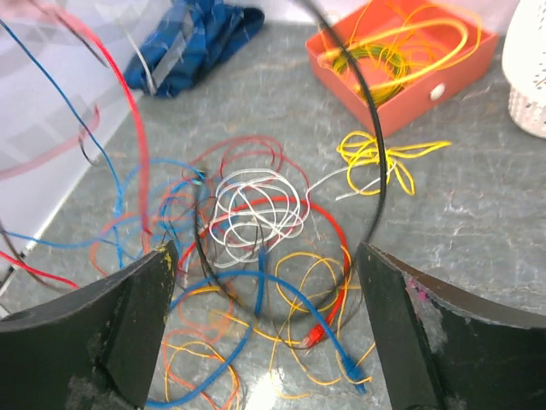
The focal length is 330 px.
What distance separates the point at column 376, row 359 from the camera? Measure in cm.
~35.8 centimetres
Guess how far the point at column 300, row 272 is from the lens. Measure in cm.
~42.6 centimetres
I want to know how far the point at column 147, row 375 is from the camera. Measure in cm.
~11.4 centimetres
